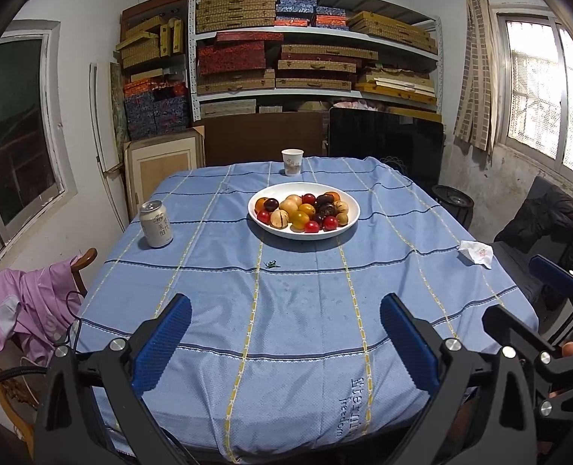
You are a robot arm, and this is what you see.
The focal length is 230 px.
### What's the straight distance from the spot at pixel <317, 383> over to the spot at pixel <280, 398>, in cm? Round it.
5

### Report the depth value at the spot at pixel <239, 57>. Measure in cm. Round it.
113

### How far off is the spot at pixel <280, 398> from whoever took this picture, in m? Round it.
0.21

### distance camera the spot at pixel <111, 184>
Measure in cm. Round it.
132

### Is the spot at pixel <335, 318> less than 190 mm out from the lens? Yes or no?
No.

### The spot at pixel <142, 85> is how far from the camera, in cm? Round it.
124

